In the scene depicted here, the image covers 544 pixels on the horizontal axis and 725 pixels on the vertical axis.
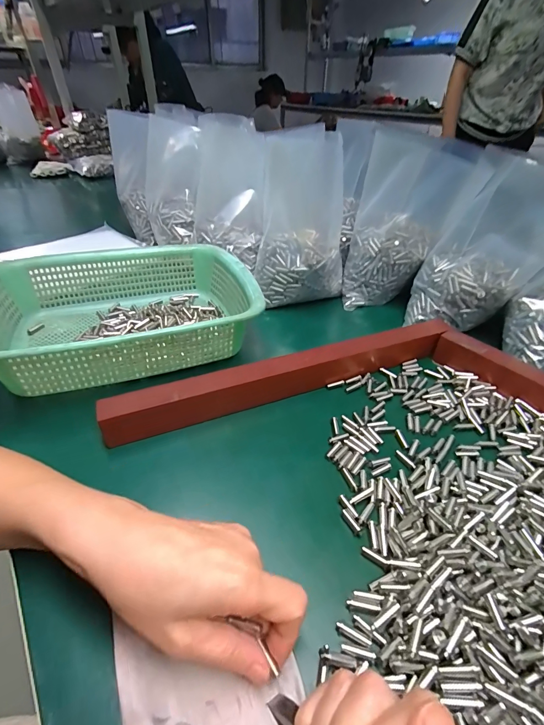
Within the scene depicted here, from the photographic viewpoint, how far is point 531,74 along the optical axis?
3.585ft

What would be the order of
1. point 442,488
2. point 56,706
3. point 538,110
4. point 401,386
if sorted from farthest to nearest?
point 538,110, point 401,386, point 442,488, point 56,706

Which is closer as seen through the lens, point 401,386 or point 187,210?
point 401,386

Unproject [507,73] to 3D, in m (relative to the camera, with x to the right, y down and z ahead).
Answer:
(0.756, -0.926, 1.107)

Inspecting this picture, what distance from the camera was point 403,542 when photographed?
24.5 cm

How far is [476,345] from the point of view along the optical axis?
0.390m

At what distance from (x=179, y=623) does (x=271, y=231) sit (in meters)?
0.485

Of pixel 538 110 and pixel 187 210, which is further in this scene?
pixel 538 110

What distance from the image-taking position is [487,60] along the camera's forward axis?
112.1 centimetres

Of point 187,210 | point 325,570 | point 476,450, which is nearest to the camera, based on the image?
point 325,570

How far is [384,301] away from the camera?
53.4cm

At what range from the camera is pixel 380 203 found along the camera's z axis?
481 mm

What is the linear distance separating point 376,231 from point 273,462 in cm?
36.2

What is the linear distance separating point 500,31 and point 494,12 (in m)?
0.061

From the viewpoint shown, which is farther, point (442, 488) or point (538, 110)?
point (538, 110)

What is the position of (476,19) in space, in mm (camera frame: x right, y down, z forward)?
(627, -1053, 1059)

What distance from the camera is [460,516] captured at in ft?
0.857

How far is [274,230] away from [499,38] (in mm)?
1200

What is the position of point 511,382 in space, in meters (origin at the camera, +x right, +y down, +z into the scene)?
(0.255, 0.021, 0.367)

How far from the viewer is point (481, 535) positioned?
0.243m

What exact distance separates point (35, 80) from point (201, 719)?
82.81 inches

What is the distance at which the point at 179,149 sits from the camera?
2.008 ft

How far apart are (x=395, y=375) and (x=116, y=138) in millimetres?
661
